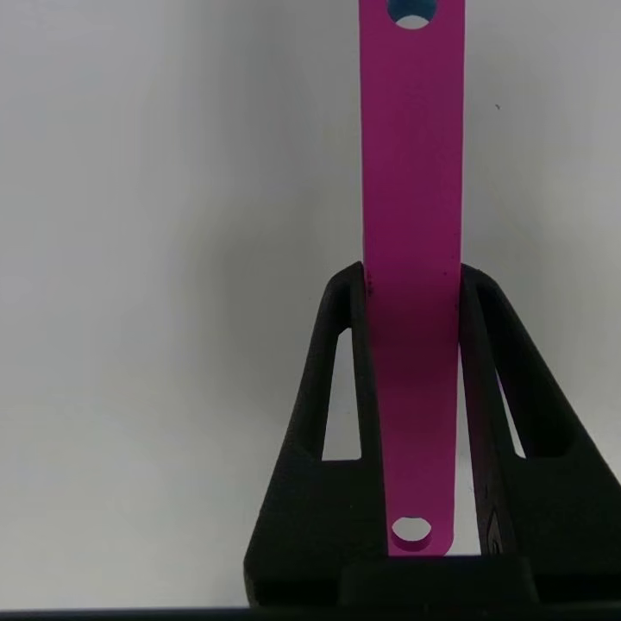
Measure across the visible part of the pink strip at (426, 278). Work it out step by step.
True size ≈ 2.0 cm
Opposite edges: (365, 278), (461, 278)
Size in the image = 461 − 365 = 96 px
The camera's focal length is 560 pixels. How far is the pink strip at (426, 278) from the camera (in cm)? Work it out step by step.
Distance = focal length × true size / size in the image = 560 × 2.0 / 96 = 11.7 cm
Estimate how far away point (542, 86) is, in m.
0.162
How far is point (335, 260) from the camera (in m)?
0.166
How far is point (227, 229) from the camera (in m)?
0.166
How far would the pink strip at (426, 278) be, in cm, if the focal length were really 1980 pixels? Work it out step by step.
Distance = focal length × true size / size in the image = 1980 × 2.0 / 96 = 41.2 cm
